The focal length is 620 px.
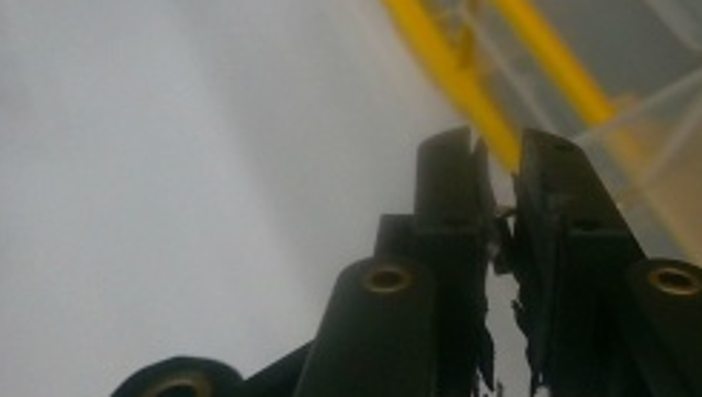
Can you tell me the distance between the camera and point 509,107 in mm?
319

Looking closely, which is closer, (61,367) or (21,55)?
(61,367)

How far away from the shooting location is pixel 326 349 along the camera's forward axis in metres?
0.06

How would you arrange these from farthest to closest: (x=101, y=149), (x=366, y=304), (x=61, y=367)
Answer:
(x=101, y=149) > (x=61, y=367) > (x=366, y=304)

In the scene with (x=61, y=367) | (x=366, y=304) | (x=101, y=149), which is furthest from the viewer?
(x=101, y=149)

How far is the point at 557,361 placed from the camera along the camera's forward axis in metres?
0.08

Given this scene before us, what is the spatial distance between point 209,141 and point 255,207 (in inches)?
2.02

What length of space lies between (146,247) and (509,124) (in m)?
0.21

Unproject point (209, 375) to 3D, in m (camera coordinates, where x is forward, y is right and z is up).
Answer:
(0.064, -0.013, -0.017)

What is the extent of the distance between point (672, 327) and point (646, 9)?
0.15 m

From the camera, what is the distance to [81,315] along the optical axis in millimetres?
342

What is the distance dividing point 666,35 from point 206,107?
0.902 ft

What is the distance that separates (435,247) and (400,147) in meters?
0.29

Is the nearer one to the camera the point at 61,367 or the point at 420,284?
the point at 420,284

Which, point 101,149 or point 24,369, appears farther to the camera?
point 101,149

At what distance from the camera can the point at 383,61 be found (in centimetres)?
38.8

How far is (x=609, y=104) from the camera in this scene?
0.747 ft

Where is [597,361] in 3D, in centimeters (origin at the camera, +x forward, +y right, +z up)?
(7.7, 3.2, -2.1)

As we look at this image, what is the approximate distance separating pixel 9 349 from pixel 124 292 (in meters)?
0.06

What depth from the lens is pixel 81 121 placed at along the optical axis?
38.6 centimetres

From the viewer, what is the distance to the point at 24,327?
34.2 centimetres

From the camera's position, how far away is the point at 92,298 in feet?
1.13

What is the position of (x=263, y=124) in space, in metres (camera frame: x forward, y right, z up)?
(0.377, -0.050, 0.045)
